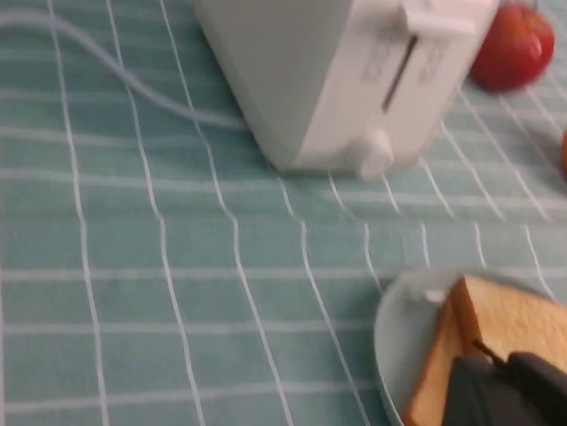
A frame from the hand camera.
> What is the distance between the camera and the spot at (92, 26)?
Around 0.509 meters
> What is the distance between the camera and the bread machine at (320, 49)?
Around 0.418 meters
> What is the distance between the camera and the blue coffee table at (123, 289)?
Around 0.371 meters
> What is the distance between the camera and the spot at (184, 177)?
Around 0.449 meters
> What is the distance between the camera and the plate at (393, 332)?
Around 0.427 meters
> What is the distance between the camera and the spot at (286, 104)?
Around 0.454 meters
> The spot at (4, 320): less than 0.5 meters from camera?
Yes
